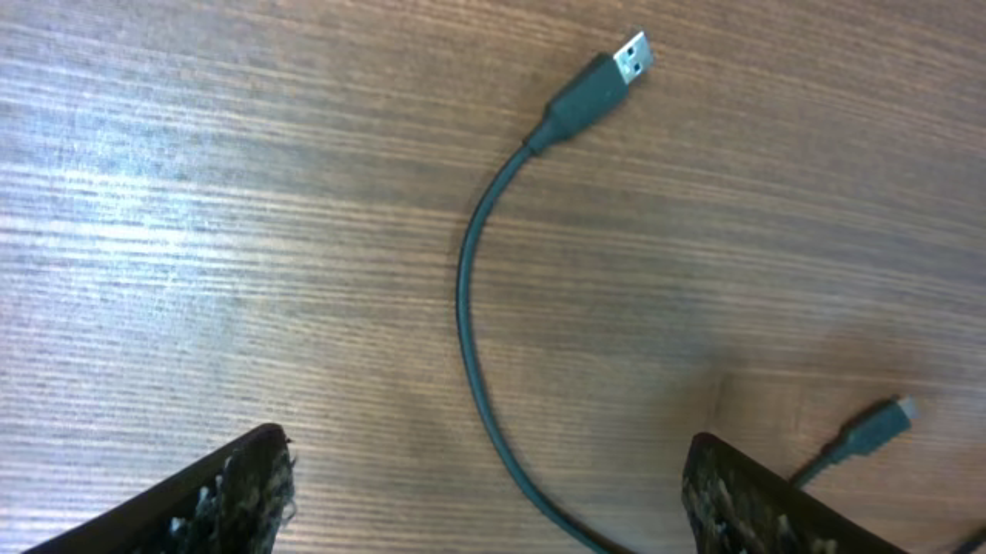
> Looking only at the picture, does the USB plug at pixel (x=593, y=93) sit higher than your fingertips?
yes
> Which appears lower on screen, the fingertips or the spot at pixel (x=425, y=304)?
the fingertips
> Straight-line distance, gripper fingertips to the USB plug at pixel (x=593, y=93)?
4.6 inches
